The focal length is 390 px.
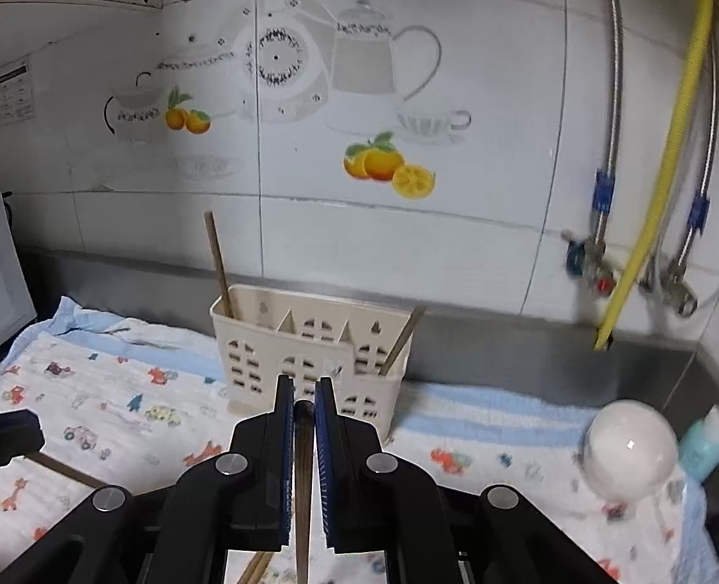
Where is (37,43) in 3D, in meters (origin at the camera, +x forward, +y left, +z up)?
(0.329, 0.437, 0.363)

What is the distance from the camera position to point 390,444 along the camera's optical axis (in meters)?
0.421

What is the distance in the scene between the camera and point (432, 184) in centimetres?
41.0

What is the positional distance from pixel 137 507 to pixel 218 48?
453 millimetres

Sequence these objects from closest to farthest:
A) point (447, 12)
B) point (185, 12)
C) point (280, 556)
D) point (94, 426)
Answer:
point (280, 556) → point (447, 12) → point (185, 12) → point (94, 426)

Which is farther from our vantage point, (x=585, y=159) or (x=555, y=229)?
(x=555, y=229)

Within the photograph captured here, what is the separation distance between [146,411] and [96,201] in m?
0.324

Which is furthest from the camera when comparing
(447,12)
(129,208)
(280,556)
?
(129,208)

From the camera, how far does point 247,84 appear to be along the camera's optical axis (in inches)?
15.02

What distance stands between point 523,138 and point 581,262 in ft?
0.502

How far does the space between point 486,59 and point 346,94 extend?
0.501 ft

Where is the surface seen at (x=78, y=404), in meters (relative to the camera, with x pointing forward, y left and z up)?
(0.397, 0.355, -0.148)

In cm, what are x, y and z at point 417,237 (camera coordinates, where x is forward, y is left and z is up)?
(44.2, -6.7, 6.1)

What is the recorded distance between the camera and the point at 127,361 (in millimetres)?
485

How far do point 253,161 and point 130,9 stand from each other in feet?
0.812

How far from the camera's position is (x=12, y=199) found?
0.506 metres

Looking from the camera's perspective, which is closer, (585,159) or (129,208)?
(585,159)

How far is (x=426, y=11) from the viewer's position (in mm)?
319

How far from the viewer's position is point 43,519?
0.251 m

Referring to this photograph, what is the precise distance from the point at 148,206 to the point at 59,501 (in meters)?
0.396

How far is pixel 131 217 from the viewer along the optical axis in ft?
1.601

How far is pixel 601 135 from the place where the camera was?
0.346 m
